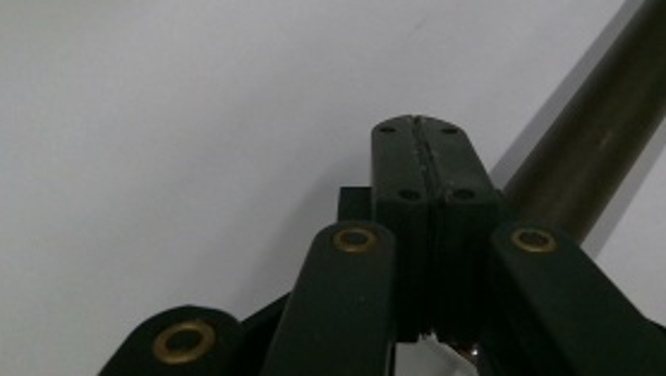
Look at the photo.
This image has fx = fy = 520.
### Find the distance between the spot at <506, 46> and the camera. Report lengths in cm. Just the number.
12.9

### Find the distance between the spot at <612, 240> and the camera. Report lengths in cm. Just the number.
11.2

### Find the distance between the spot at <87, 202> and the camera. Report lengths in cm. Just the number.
12.6

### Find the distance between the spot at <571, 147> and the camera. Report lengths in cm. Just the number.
10.3

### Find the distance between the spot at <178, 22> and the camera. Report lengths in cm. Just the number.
13.9

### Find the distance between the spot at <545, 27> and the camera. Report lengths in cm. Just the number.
13.0

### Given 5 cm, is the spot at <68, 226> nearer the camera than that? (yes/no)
No

